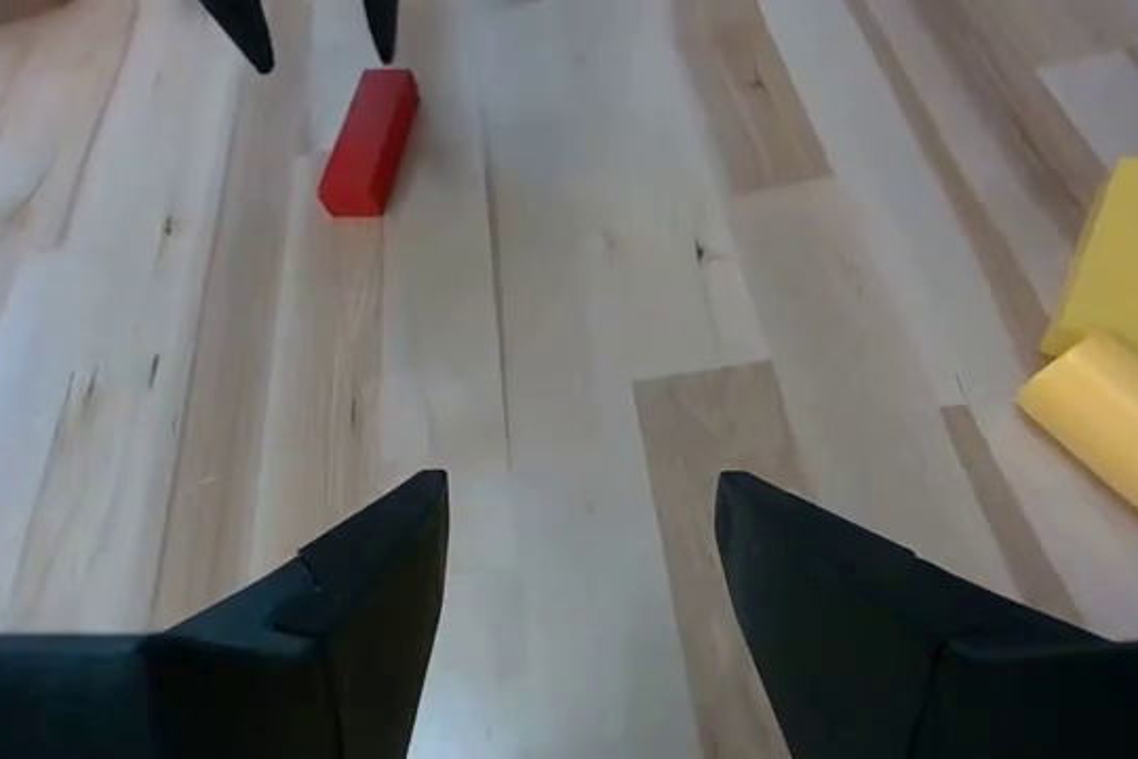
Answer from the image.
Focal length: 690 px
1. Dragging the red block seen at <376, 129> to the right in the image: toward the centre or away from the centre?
Toward the centre
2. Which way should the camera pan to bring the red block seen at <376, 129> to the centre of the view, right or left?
Left
